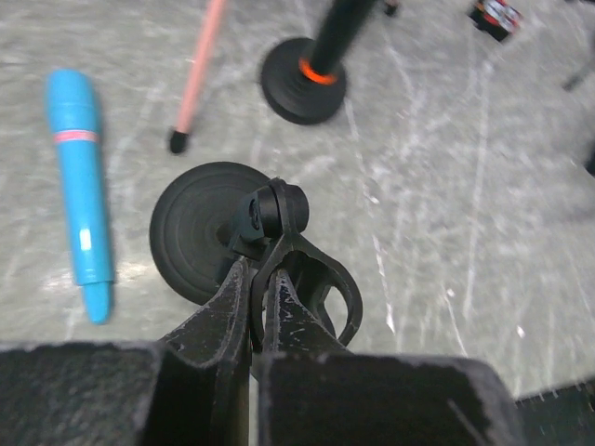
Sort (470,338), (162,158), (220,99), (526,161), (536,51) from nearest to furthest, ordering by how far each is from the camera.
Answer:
(162,158) → (220,99) → (470,338) → (526,161) → (536,51)

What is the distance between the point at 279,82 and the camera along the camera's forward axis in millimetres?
453

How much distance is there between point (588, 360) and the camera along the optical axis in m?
0.522

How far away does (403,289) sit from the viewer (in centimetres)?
46.5

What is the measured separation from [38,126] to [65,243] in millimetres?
121

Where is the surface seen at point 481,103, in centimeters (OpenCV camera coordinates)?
(25.2, -16.4, 56.0)

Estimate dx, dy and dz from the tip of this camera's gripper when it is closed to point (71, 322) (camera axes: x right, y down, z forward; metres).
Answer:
(-0.196, 0.073, 0.209)

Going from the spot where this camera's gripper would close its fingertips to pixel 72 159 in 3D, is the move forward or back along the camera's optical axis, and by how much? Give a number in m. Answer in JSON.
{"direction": "forward", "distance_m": 0.205}

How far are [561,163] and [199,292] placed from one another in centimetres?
54.3

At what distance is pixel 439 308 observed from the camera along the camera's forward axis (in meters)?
0.473

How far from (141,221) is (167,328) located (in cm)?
10.8

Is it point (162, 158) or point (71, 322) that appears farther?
point (162, 158)

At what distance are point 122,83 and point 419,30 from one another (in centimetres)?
39.6

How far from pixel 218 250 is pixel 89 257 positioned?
0.124 metres

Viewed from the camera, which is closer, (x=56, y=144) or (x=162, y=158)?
(x=56, y=144)

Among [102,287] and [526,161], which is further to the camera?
[526,161]

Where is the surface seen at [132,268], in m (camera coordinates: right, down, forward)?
(-0.161, 0.044, 0.383)

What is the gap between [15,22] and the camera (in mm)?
398

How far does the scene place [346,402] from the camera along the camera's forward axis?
0.031m

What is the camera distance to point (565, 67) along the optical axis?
0.625 metres

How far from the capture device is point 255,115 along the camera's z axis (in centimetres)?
45.5

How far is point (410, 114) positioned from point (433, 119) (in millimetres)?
34

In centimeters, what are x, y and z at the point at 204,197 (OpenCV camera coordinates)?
(-7.5, -2.1, 32.2)

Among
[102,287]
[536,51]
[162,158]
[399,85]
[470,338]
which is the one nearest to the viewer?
[102,287]

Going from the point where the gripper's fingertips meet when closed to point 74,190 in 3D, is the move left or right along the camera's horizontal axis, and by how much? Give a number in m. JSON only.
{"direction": "left", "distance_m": 0.188}

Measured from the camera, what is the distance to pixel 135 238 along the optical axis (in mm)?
390

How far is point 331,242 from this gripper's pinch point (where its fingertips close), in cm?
30.6
